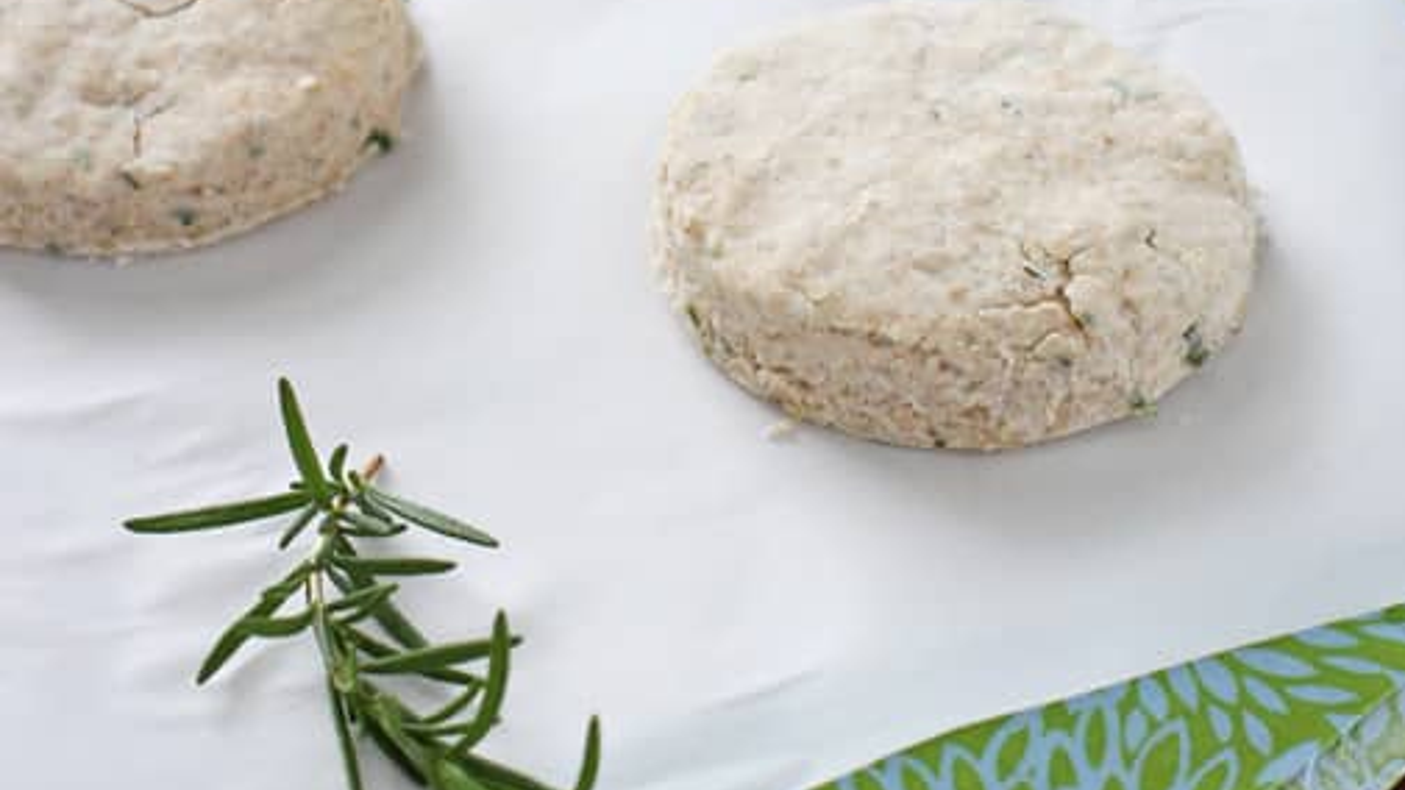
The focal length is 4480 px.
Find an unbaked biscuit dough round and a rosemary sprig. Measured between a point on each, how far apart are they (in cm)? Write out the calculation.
Unbaked biscuit dough round: at (950, 223), depth ≈ 51.3 cm
Rosemary sprig: at (407, 663), depth ≈ 48.6 cm
Difference in the image plane ≈ 7.5 cm
Depth difference = 51.3 - 48.6 = 2.7 cm
Total distance = √(difference in the image plane² + depth difference²) = √(7.5² + 2.7²) = 8.0 cm
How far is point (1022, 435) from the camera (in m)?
0.508
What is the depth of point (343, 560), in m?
0.490
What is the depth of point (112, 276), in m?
0.530
